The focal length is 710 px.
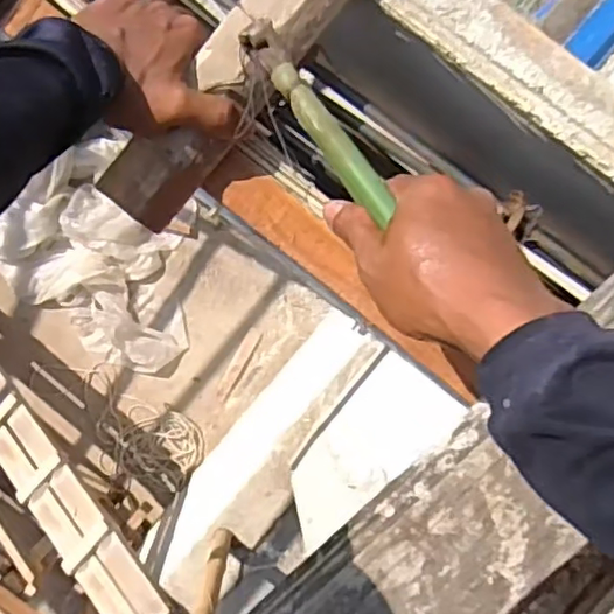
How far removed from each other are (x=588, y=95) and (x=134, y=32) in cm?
30.5

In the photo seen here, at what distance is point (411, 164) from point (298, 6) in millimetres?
162

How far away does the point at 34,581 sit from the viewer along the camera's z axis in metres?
2.518

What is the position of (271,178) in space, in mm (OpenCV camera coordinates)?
(-29, -93, 503)

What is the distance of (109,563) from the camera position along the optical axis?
251.9 centimetres

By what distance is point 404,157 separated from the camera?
0.562m

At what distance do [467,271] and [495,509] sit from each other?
0.192 metres

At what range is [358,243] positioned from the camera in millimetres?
407

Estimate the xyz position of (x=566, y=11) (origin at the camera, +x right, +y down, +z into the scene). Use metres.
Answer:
(0.776, -0.927, 2.335)

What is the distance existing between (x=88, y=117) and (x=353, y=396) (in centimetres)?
194.0

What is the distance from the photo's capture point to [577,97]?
1.676 ft

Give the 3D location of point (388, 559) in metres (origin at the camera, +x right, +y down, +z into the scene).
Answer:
(0.046, 0.159, 0.481)

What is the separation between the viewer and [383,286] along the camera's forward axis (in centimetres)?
38.4

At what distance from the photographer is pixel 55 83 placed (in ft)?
1.208

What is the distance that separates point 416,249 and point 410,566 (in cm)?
22.2

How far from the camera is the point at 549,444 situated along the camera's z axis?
0.320 metres

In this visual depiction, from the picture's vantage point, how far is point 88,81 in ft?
1.275
